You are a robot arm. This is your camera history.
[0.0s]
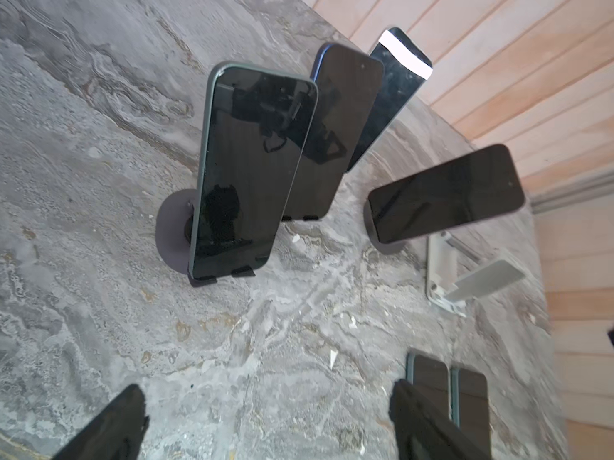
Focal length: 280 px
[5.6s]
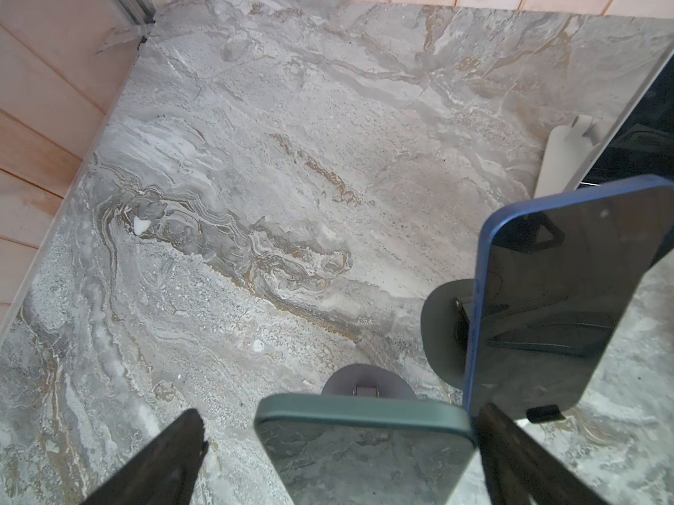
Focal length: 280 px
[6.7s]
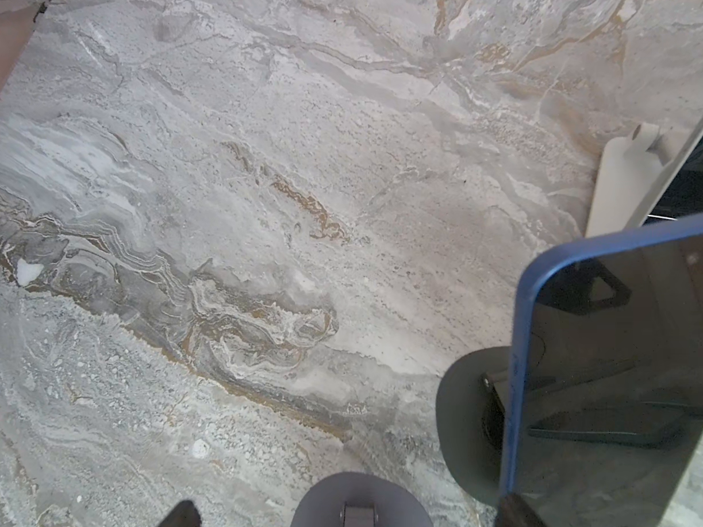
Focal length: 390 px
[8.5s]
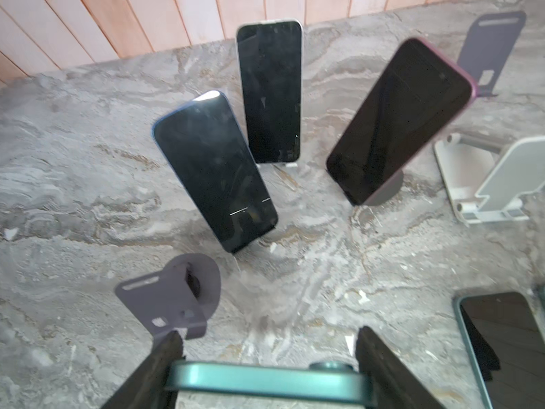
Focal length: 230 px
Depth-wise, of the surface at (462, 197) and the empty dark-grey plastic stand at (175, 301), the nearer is the empty dark-grey plastic stand at (175, 301).
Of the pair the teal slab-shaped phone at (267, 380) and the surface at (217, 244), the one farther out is the surface at (217, 244).
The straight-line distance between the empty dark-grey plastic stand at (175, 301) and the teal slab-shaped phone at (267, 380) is 171 mm.
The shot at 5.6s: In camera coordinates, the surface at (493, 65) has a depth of 291 mm.
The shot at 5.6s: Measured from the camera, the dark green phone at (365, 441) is 87 mm away.
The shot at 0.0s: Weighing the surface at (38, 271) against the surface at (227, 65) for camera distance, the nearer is the surface at (227, 65).
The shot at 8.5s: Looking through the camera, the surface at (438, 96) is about 180 mm away.
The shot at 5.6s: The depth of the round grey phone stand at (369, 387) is 226 mm.
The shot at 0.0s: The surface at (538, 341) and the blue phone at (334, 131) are 610 mm apart.
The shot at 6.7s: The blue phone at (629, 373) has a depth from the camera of 115 mm.
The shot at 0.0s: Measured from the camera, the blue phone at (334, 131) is 260 mm away.
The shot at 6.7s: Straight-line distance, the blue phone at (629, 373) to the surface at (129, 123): 355 mm.
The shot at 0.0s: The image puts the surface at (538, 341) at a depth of 604 mm.
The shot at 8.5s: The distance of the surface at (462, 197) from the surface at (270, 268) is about 254 mm.
